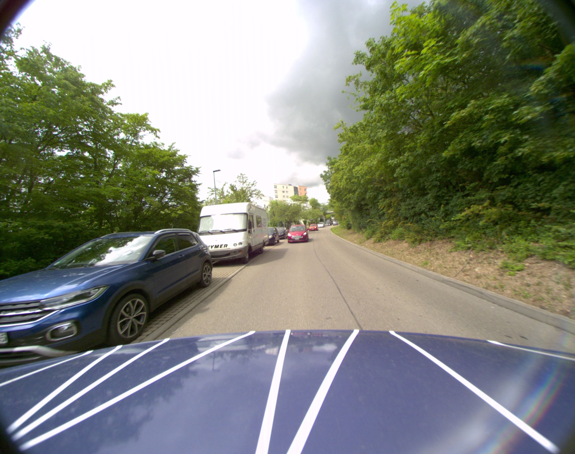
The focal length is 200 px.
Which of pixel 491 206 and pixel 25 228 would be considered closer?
pixel 491 206

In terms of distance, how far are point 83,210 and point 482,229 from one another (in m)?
11.8

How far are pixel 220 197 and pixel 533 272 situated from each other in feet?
150

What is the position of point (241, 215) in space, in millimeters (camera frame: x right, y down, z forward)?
(-2000, -597, 8655)

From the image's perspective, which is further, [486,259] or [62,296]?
[486,259]

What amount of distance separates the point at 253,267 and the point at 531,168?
26.9 ft

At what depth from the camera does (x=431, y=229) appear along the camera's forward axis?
7.22 m

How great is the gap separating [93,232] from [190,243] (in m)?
6.11

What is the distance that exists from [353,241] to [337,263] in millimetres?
7180

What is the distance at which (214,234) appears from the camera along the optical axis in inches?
322

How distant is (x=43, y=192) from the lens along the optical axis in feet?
29.0

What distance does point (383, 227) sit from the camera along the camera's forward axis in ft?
36.7

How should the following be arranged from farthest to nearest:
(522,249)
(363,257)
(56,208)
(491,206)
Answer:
1. (363,257)
2. (56,208)
3. (491,206)
4. (522,249)

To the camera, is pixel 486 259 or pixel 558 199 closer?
pixel 558 199

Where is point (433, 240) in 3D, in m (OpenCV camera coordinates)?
(5.21, 0.41, 7.28)

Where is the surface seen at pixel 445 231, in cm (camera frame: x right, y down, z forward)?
(521, 8, 672)

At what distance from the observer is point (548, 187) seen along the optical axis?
4.10 metres

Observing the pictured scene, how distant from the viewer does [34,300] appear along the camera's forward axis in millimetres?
2323

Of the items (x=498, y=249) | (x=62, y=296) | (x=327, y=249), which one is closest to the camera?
(x=62, y=296)

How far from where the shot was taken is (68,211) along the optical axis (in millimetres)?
6388

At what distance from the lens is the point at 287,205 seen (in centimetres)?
3370

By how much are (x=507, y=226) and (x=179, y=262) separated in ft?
25.1

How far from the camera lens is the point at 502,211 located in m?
4.96
